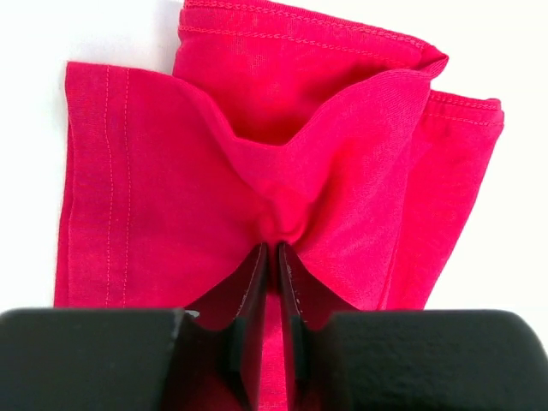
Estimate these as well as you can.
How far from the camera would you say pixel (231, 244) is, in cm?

Estimated at 14.7 cm.

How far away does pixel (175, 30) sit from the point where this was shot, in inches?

5.6 in.

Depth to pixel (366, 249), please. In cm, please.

Pixel (366, 249) sits about 15.4 cm away.

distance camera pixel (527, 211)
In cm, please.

Roughly 22.1 cm.

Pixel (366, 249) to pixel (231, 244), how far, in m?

They're about 0.061 m apart.

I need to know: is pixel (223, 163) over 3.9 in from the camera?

Yes.

